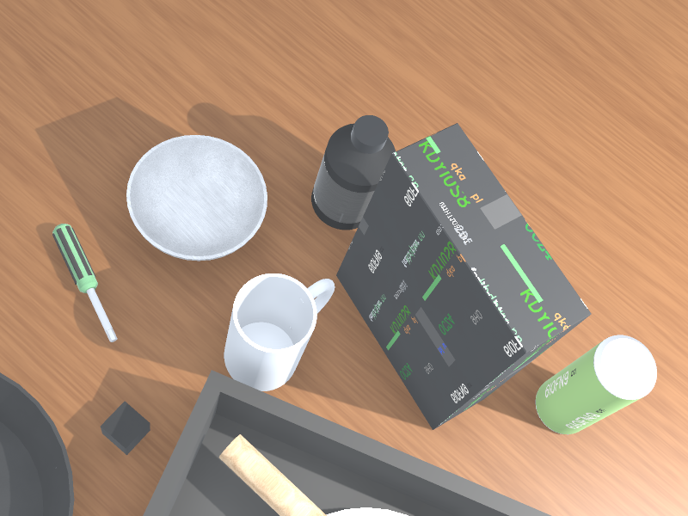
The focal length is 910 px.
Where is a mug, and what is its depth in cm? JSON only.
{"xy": [272, 326], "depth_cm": 81.7}
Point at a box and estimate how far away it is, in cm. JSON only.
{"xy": [453, 277], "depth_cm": 64.4}
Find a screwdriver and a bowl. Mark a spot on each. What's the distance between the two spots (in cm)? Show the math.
Screwdriver: at (81, 271), depth ≈ 79.2 cm
Bowl: at (197, 197), depth ≈ 85.4 cm
Offset across the image ≈ 11.3 cm
Depth offset = 85.4 - 79.2 = 6.2 cm
Total distance = sqrt(offset across the image^2 + depth offset^2) = sqrt(11.3^2 + 6.2^2) = 12.9 cm
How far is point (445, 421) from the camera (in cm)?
80.7
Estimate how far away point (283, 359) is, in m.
0.713
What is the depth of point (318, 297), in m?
0.788
